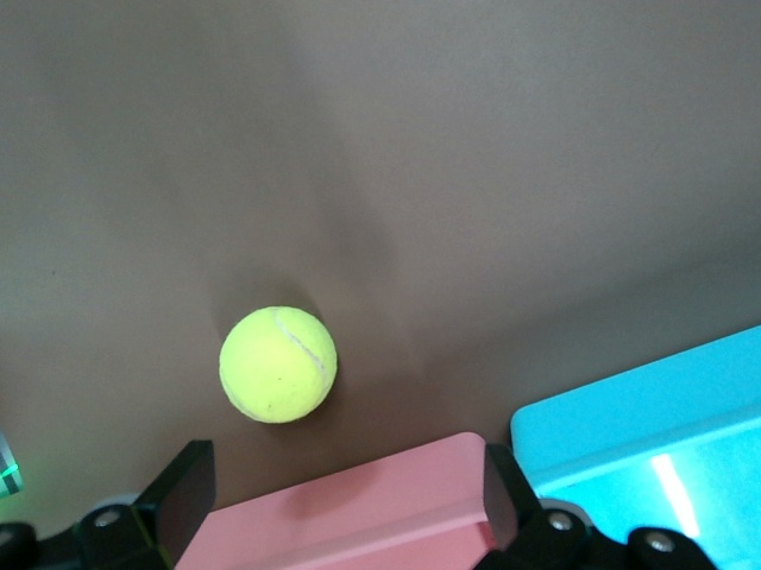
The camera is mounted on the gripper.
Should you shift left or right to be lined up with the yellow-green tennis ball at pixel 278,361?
left

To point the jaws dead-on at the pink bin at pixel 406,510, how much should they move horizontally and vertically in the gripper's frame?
right by 0.9 inches, then down by 1.9 inches

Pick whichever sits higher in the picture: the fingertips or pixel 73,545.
the fingertips

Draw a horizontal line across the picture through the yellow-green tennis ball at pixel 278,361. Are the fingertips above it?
no

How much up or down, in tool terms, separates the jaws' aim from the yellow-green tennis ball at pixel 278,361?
up by 0.4 inches

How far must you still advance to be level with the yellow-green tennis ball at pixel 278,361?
about 3.4 inches

